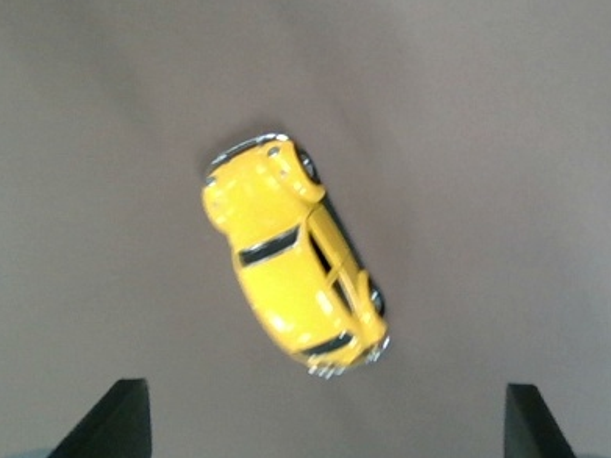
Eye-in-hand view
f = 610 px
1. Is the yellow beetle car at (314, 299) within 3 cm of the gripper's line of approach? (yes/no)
Yes
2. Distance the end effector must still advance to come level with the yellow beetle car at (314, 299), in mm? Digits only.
79
